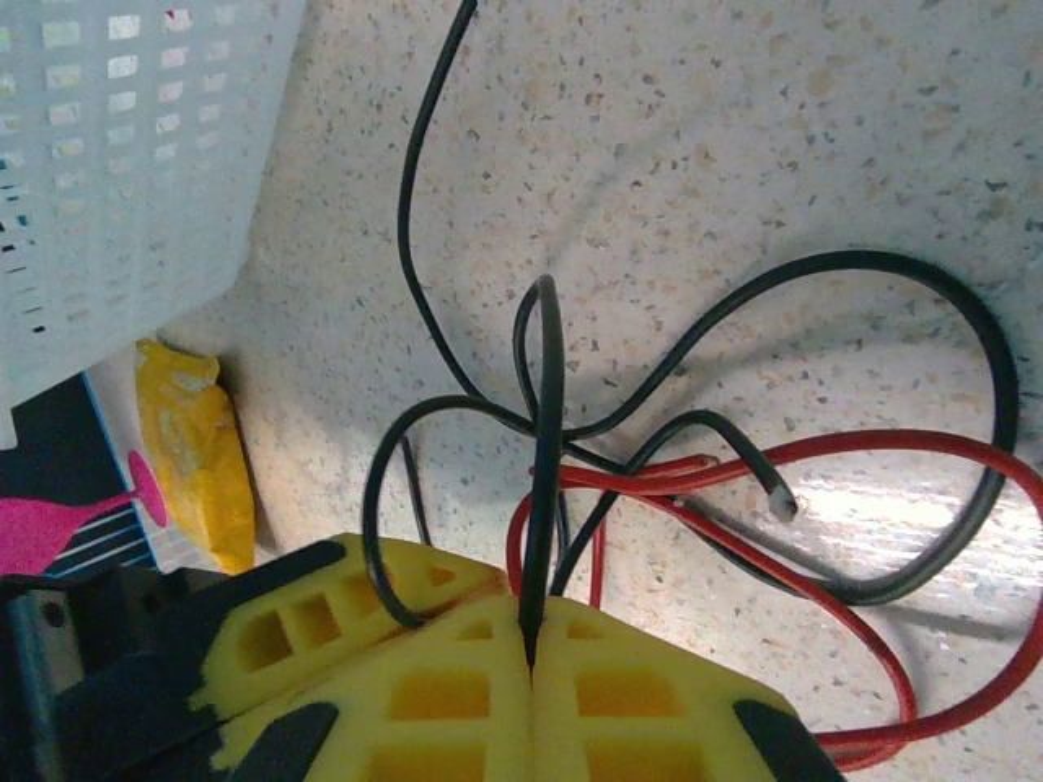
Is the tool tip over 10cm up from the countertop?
Nope

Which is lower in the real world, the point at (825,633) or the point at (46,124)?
Of the point at (825,633) and the point at (46,124), the point at (825,633) is lower.

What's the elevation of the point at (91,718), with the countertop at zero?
Measured up from the countertop, the point at (91,718) is at 11.7cm.

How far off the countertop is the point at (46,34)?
The point at (46,34) is 7.9cm above the countertop.

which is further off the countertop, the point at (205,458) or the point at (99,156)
Of the point at (205,458) and the point at (99,156), the point at (99,156) is higher.

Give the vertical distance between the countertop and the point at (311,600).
The point at (311,600) is 7.7cm above the countertop.

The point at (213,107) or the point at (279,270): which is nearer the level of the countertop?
Of the point at (213,107) and the point at (279,270), the point at (279,270) is lower.

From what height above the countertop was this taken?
The camera is 12.2cm above the countertop.

